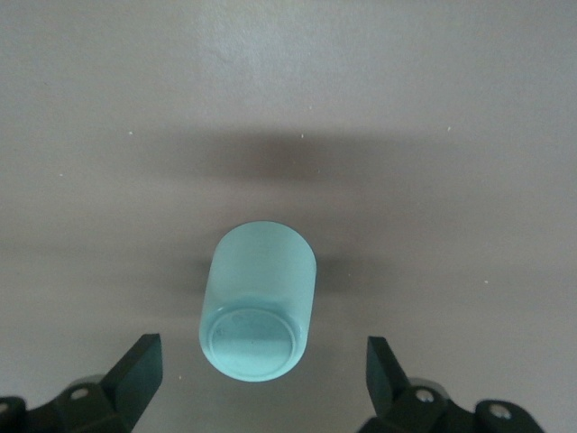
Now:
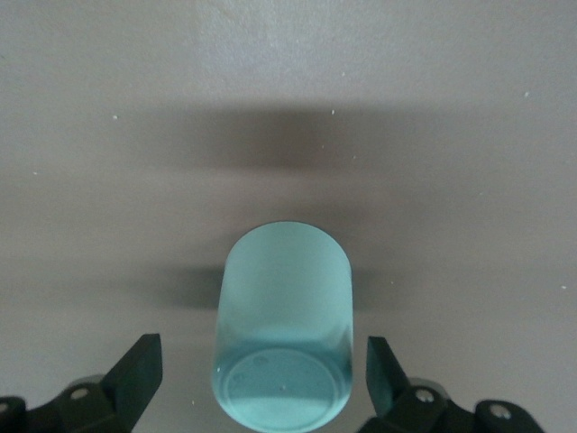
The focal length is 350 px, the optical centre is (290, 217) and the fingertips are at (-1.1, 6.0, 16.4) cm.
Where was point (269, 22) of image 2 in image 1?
[254, 66]
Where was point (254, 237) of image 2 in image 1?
[238, 233]
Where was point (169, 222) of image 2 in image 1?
[168, 219]
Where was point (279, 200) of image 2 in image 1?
[260, 204]
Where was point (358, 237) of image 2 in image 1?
[324, 235]
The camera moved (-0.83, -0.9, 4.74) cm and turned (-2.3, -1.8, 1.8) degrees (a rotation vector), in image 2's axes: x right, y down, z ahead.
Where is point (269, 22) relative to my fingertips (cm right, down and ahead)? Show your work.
Match in image 1: (254, 66)
Lens distortion: small
Without the rotation = (254, 66) rotated by (2.3, 1.8, -1.8) degrees = (260, 51)
Shift in y = 51 − 22 = 29 px
Pixels from centre = 51 − 217 = -166 px
Depth = (focal length × move down − pixels from centre × move ahead) / shift = (350 × (-0.9) − (-166) × 4.74) / 29 = (-315 − (-786.84)) / 29 = 471.84 / 29 = 16.3 cm
Right of the camera = (x − centre x) × depth / focal length = (269 − 290) × 16.3 / 350 = -1.0 cm
Down from the camera = (y − centre y) × depth / focal length = (22 − 217) × 16.3 / 350 = -9.1 cm
From the fingertips = (right, down, depth) − fingertips = (-1.0, -9.1, 16.3) − (-1.1, 6.0, 16.4) = (0.1, -15.1, -0.1) cm
Would closing now pinch that exact spot? no
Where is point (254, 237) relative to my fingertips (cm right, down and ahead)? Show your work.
Match in image 1: (238, 233)
Lens distortion: small
Without the rotation = (238, 233) rotated by (2.3, 1.8, -1.8) degrees = (250, 220)
Shift in y = 220 − 237 = -17 px
Pixels from centre = 220 − 217 = 3 px
Depth = (focal length × move down − pixels from centre × move ahead) / shift = (350 × (-0.9) − 3 × 4.74) / (-17) = (-315 − 14.22) / (-17) = -329.22 / (-17) = 19.4 cm
Right of the camera = (x − centre x) × depth / focal length = (254 − 290) × 19.4 / 350 = -2.0 cm
Down from the camera = (y − centre y) × depth / focal length = (237 − 217) × 19.4 / 350 = 1.1 cm
From the fingertips = (right, down, depth) − fingertips = (-2.0, 1.1, 19.4) − (-1.1, 6.0, 16.4) = (-0.9, -4.9, 3.0) cm
Would closing now pinch that exact spot? no
